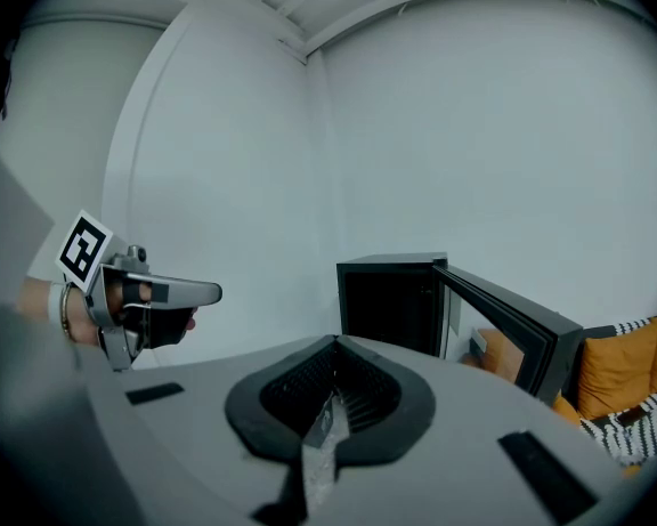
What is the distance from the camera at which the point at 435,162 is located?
0.637 meters

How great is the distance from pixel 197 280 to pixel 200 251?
0.104 meters

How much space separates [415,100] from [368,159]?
41.2cm

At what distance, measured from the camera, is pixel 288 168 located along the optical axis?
878mm

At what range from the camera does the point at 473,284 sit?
21.8cm

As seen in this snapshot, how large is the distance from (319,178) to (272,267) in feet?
2.015

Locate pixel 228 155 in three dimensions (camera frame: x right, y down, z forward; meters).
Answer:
(-0.439, -0.457, 0.613)

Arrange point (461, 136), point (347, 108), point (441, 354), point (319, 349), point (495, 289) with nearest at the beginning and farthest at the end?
point (319, 349) < point (495, 289) < point (441, 354) < point (461, 136) < point (347, 108)

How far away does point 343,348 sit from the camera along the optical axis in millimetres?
96

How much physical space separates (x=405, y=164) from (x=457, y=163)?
0.250 metres

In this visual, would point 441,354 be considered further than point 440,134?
No

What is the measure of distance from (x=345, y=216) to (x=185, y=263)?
805 millimetres

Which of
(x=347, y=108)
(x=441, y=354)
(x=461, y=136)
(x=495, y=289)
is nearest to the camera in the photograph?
(x=495, y=289)

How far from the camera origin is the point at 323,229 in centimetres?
102.4

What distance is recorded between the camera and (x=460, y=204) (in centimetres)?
61.0

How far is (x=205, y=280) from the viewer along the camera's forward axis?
1.875ft

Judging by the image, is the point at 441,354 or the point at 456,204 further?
the point at 456,204

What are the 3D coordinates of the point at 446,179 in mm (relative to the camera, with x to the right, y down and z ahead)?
(530, -373, 625)

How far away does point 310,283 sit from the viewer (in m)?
1.007

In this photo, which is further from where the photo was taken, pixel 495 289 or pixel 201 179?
pixel 201 179

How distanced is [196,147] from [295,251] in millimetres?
672

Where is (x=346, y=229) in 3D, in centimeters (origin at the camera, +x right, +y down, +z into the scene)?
(10.2, -19.3, 98.1)

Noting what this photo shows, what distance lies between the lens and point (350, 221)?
0.957m
